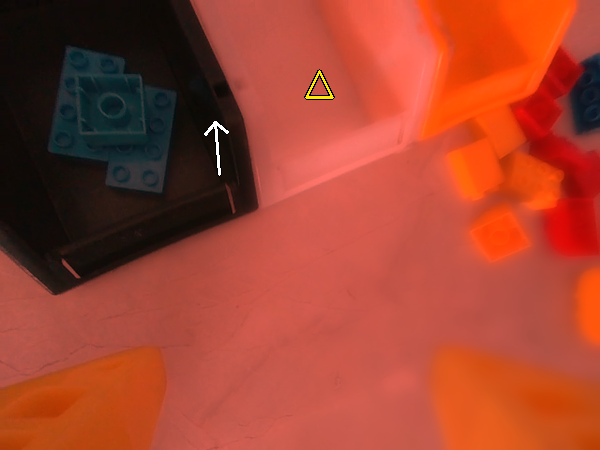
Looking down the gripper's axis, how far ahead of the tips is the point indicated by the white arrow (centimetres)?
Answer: Around 12.8cm.
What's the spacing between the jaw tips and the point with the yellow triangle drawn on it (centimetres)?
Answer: Around 22.8cm.
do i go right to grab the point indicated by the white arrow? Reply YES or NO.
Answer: NO.
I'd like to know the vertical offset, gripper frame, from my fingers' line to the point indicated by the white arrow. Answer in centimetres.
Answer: Up: 3.7cm.
